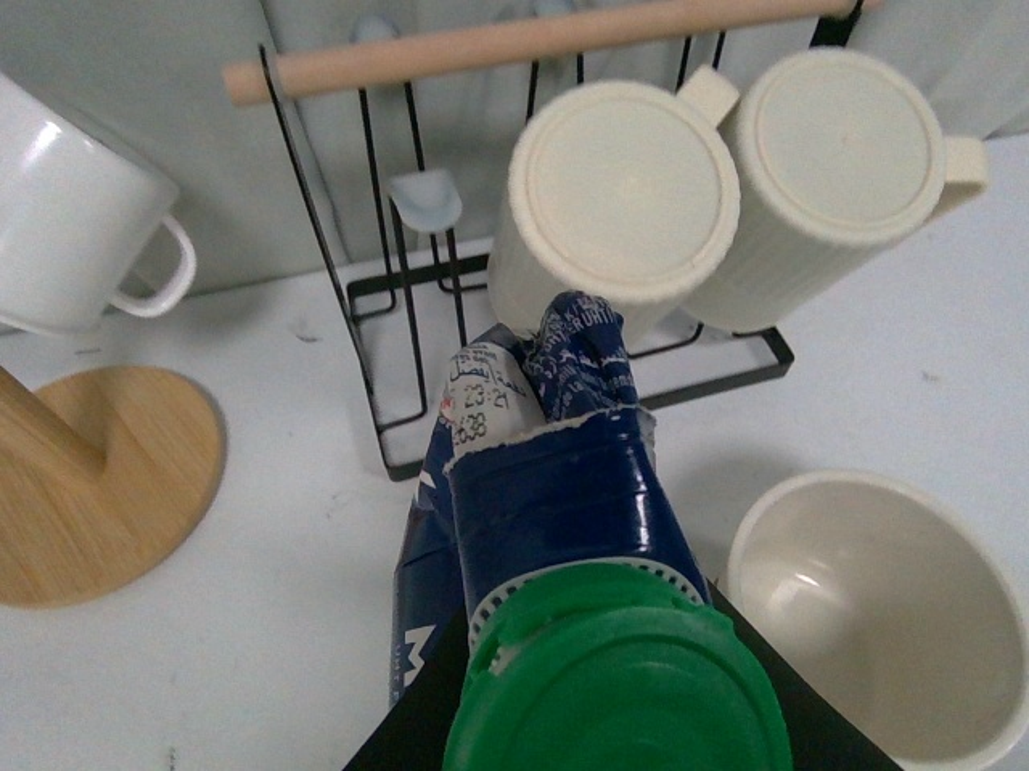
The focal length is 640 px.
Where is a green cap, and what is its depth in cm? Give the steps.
Location: (619, 683)
Edge pixels: (468, 667), (761, 667)
Apparent size = 761 - 468 = 293 px
Actual size: about 2.7 cm
Distance = focal length * actual size / apparent size = 640 * 2.7 / 293 = 5.9 cm
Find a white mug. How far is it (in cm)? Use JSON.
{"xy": [65, 217], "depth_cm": 20.7}
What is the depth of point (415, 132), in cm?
27.6
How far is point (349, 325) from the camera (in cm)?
32.0
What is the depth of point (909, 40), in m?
0.330
